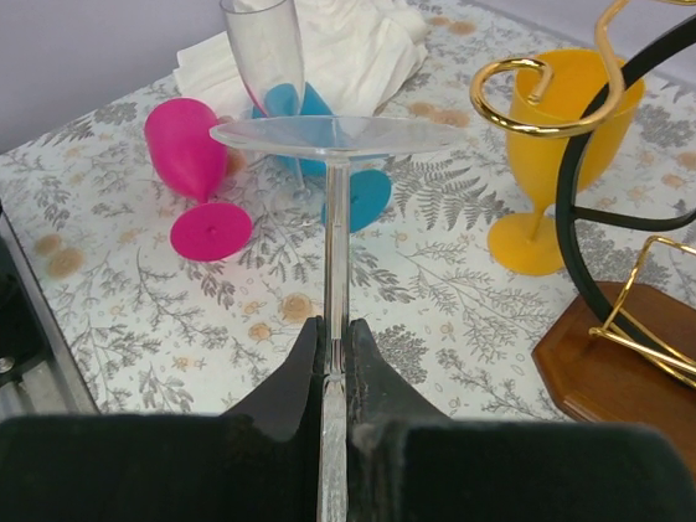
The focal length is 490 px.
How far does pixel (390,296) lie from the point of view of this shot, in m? Approx. 0.428 m
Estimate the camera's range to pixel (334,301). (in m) Approx. 0.129 m
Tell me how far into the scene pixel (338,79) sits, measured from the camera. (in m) Approx. 0.596 m
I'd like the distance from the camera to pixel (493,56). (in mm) Approx. 650 mm
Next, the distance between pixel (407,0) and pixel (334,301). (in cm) Approx. 77.8 cm
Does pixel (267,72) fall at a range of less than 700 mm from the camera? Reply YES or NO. YES
